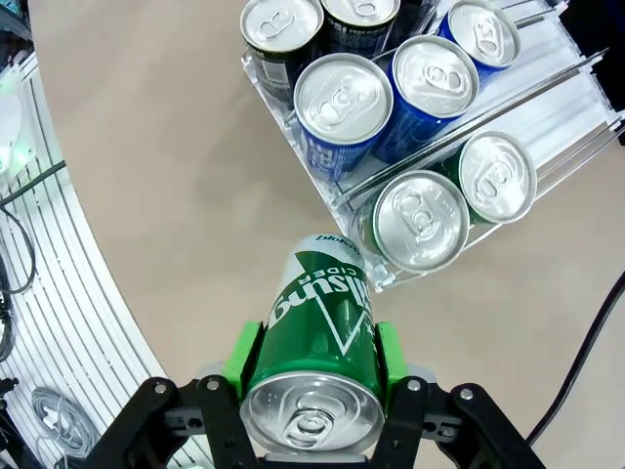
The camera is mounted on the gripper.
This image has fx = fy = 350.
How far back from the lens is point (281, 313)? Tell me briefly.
About 13.1 cm.

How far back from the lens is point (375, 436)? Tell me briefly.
About 10.4 cm.

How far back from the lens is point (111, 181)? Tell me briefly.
About 32.0 cm.

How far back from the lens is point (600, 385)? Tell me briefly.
About 31.3 cm.

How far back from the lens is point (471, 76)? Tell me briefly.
About 17.0 cm.

